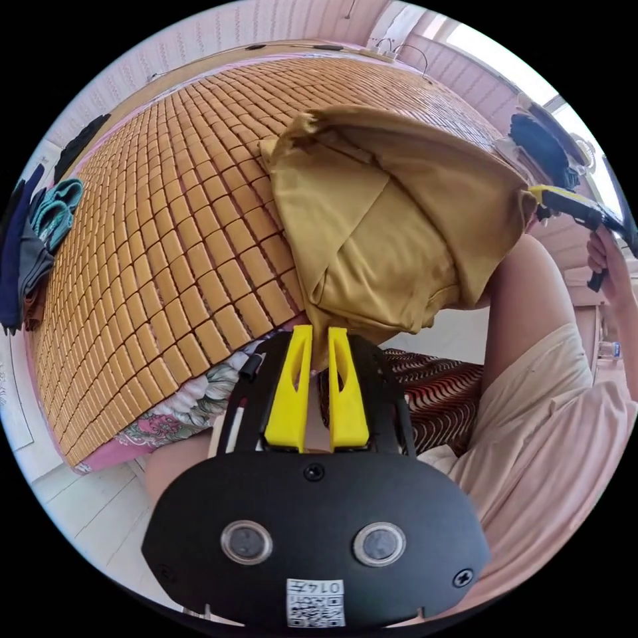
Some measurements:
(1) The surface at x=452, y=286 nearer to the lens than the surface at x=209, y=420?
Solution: No
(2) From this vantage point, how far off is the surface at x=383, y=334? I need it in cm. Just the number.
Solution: 28.0
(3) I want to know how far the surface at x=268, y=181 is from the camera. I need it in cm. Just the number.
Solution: 23.6
